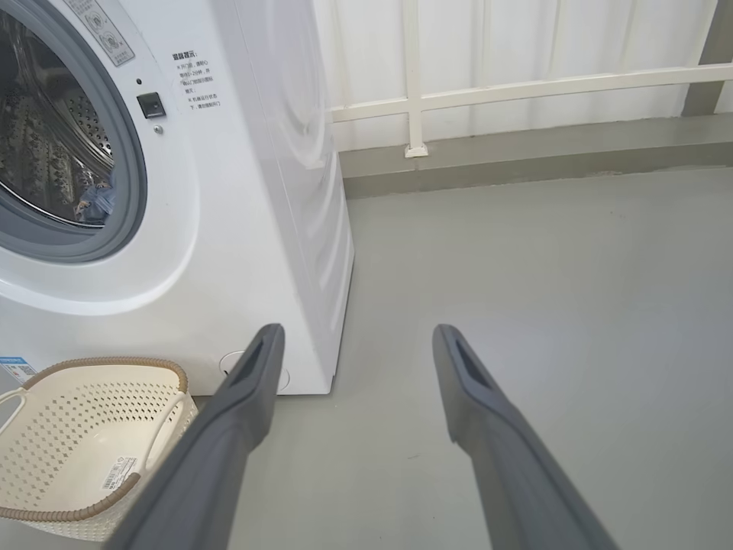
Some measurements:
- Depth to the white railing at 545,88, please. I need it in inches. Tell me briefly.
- In this image, the depth of the white railing at 545,88 is roughly 41.9in.
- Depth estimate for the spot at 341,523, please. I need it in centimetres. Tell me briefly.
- Along the camera's viewing axis, the spot at 341,523 is 45.2cm out.
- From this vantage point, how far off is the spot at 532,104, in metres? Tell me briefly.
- The spot at 532,104 is at a depth of 1.197m.
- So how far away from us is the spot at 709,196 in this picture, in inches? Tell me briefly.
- The spot at 709,196 lies at roughly 36.1in from the camera.
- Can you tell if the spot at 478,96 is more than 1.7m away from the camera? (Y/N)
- N.
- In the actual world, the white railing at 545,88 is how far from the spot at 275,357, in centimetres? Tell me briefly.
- The white railing at 545,88 and the spot at 275,357 sit about 123.7cm from each other.
